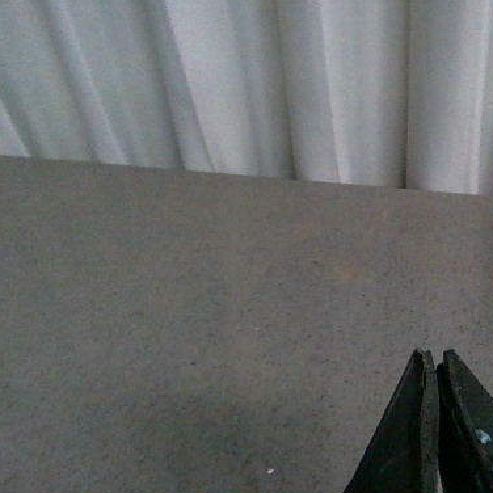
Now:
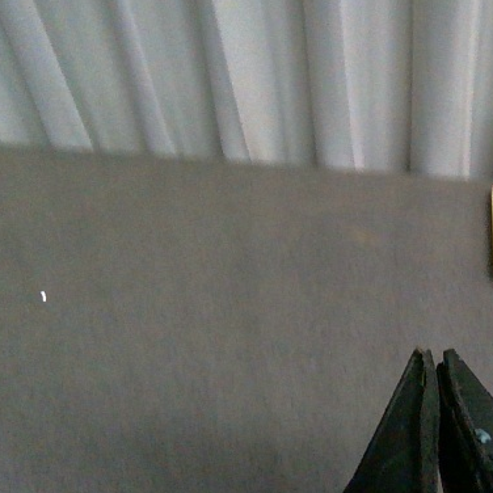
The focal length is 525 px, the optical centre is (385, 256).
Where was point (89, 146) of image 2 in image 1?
[25, 152]
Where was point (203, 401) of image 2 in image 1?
out of view
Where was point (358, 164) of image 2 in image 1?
[344, 178]
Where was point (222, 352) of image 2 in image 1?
[144, 449]
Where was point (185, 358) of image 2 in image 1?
[92, 459]
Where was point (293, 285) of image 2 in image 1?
[252, 343]
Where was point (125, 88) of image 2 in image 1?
[65, 88]
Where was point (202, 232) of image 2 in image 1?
[146, 267]
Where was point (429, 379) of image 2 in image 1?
on the gripper
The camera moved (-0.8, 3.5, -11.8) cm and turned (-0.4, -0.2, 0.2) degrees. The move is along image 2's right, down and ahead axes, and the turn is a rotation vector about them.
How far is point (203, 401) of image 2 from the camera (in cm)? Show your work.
In image 1: out of view, so can't triangulate
Depth by eye ~ 38.3 cm
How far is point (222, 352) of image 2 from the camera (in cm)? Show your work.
In image 1: (144, 449)
Lens distortion: small
Without the rotation = (144, 449) rotated by (0.4, 0.2, -0.2) degrees = (147, 445)
Shift in y = 445 - 352 = 93 px
Pixels from centre = 445 - 256 = 189 px
Depth = (focal length * move down - pixels from centre * move ahead) / shift = (525 * 3.5 - 189 * (-11.8)) / 93 = (1837.5 - (-2230.2)) / 93 = 4067.7 / 93 = 43.7 cm
